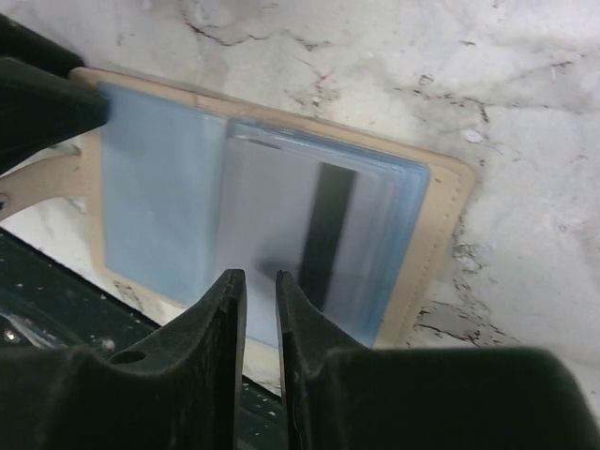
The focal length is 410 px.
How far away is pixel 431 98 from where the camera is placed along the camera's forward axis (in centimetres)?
13.1

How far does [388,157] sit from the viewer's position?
0.14 meters

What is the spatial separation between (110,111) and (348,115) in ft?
0.33

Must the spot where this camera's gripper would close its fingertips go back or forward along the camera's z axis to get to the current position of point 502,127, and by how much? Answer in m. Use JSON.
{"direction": "back", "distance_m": 0.020}

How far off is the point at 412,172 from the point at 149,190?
0.11m

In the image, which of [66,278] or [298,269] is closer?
[298,269]

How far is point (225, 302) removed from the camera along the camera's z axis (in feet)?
0.35

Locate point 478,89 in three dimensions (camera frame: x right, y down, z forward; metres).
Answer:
(0.054, -0.041, 0.126)

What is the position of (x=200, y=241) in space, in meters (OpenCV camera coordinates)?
(-0.044, 0.007, 0.176)

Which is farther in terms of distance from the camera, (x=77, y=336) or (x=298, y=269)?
(x=77, y=336)

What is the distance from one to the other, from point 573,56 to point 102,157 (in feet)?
0.58

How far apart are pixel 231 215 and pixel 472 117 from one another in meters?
0.10

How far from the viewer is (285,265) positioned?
0.17 m

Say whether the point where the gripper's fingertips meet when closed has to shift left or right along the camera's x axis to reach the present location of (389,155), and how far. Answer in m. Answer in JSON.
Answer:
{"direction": "right", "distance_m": 0.045}

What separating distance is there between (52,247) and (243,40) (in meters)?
0.16

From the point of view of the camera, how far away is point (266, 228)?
0.16m

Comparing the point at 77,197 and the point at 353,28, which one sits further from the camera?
the point at 77,197

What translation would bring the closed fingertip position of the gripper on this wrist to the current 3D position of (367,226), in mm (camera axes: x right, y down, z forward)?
(39, -19, 3)

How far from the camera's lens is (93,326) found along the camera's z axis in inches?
9.28

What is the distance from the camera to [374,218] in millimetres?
150

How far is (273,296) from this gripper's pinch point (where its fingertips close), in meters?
0.03

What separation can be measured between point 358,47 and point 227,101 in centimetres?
5.2

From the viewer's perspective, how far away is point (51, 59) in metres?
0.15

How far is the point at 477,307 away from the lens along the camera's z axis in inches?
6.04

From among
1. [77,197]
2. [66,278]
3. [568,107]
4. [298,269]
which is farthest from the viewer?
[66,278]

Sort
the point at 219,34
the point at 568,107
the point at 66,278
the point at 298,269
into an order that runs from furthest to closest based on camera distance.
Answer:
the point at 66,278 → the point at 298,269 → the point at 219,34 → the point at 568,107

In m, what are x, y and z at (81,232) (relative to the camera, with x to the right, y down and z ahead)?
(-0.116, 0.004, 0.208)
